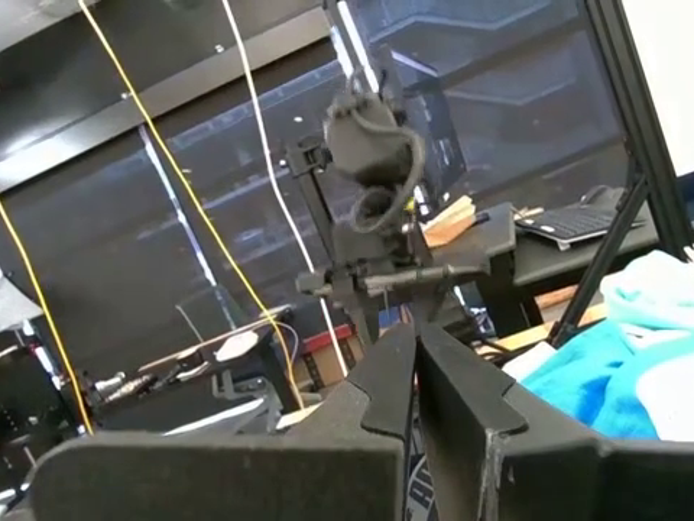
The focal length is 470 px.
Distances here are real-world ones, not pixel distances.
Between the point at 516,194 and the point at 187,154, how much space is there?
7.400 feet

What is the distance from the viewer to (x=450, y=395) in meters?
0.072

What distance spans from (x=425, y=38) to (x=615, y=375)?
310.8 centimetres

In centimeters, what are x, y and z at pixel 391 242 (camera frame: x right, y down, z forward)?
(3.9, -1.6, 40.9)

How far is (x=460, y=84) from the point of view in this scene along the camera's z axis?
3.056 m

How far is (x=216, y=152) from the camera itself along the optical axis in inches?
126.30

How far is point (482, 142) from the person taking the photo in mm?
3096

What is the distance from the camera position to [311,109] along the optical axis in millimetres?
3184

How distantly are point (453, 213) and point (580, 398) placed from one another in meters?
0.932

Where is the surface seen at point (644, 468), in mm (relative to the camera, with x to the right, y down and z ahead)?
(22, 15, 33)

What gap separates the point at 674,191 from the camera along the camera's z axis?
65.0 cm

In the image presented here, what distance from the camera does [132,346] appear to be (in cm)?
341.3

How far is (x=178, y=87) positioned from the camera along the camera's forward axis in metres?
3.142

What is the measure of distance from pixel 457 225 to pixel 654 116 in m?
0.643

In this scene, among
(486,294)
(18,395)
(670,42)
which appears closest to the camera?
(486,294)

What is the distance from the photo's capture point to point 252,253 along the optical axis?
3.294 m

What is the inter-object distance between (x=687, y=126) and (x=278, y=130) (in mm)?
2611

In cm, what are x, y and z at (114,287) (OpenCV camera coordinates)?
(-165.5, 19.2, 337.5)

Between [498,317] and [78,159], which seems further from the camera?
[78,159]

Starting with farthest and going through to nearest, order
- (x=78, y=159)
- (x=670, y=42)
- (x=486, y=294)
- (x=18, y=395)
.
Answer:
1. (x=78, y=159)
2. (x=670, y=42)
3. (x=18, y=395)
4. (x=486, y=294)

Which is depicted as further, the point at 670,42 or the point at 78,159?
the point at 78,159

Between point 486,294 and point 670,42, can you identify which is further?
point 670,42

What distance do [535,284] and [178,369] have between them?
5.693ft
